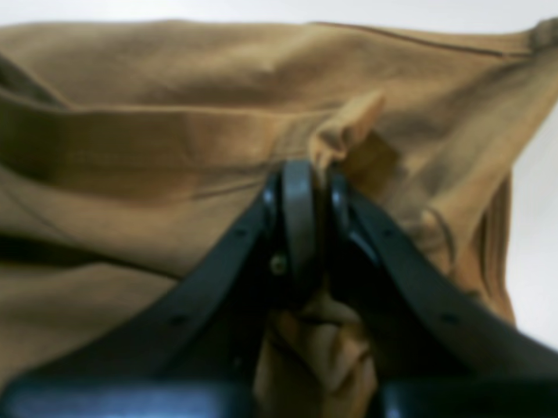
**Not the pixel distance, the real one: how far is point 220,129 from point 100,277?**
74mm

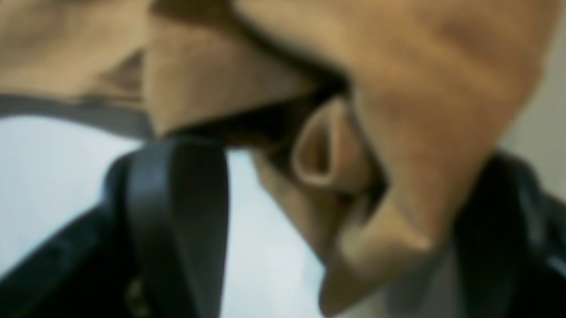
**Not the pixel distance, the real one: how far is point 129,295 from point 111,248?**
9mm

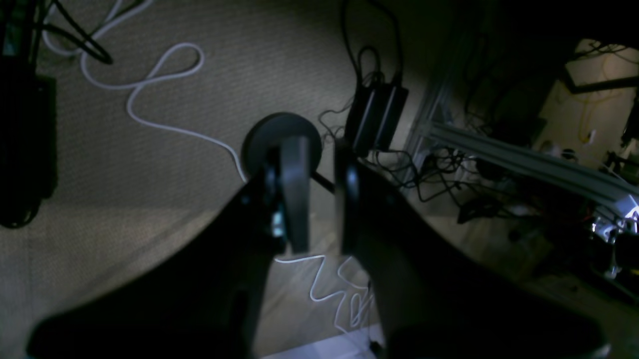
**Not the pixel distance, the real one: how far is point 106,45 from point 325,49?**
271mm

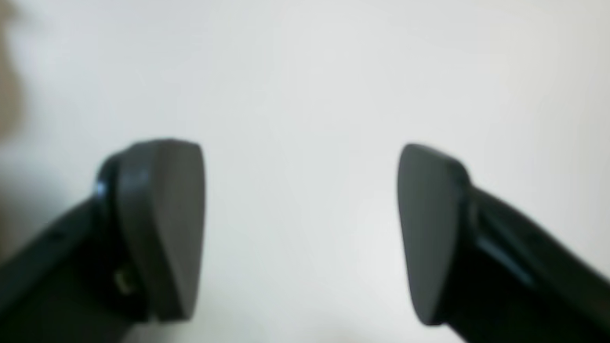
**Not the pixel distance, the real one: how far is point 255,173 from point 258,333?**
67mm

